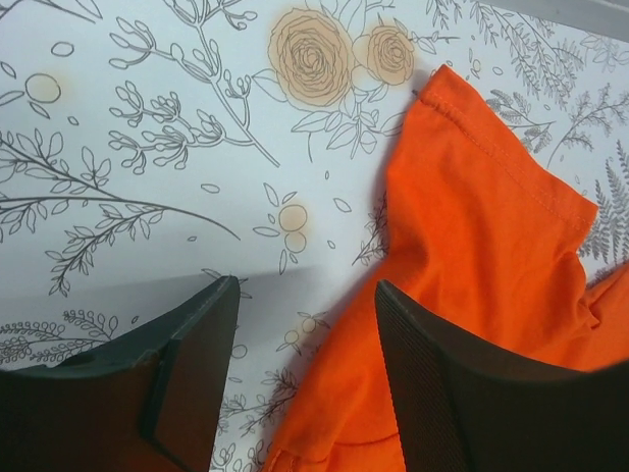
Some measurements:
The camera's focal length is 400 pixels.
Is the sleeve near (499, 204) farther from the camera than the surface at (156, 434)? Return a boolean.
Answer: True
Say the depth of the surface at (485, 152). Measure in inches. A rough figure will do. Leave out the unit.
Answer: 8
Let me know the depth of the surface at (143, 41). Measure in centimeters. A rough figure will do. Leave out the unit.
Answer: 13
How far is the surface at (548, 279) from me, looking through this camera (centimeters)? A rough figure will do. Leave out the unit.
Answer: 25
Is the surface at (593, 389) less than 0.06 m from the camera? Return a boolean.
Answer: True
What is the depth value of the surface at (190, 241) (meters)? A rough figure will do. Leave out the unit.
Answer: 0.14
